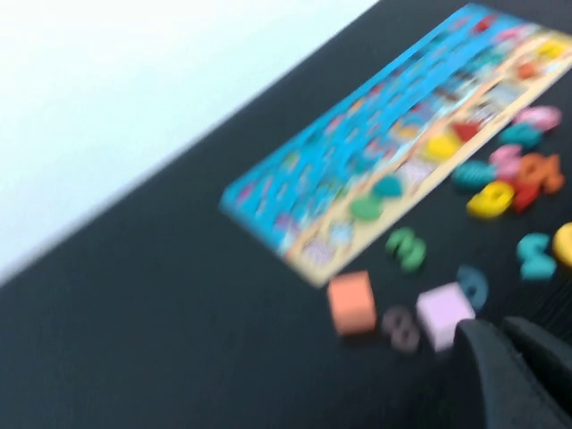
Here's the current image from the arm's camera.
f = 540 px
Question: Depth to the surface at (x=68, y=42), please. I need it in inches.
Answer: Close to 23.0 in.

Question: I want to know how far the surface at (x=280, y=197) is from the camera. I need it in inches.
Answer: Close to 24.5 in.

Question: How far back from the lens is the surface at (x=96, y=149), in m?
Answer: About 0.646 m from the camera.

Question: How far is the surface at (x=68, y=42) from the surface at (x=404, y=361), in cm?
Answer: I get 47.0 cm.

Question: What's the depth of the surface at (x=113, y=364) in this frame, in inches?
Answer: That's 21.4 in.

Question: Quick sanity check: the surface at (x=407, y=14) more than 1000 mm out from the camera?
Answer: nope

